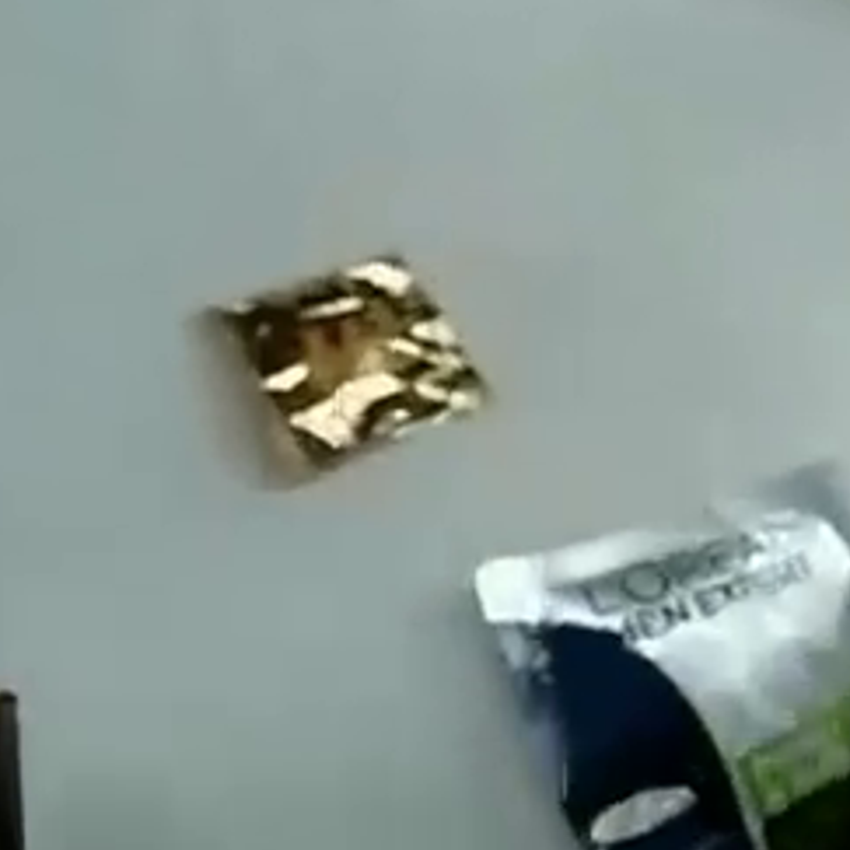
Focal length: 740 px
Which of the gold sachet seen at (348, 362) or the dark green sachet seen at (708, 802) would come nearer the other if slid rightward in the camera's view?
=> the gold sachet
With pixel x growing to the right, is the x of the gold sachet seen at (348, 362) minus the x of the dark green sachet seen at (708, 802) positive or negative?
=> negative
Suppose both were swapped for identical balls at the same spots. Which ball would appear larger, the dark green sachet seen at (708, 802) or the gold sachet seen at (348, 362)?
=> the dark green sachet
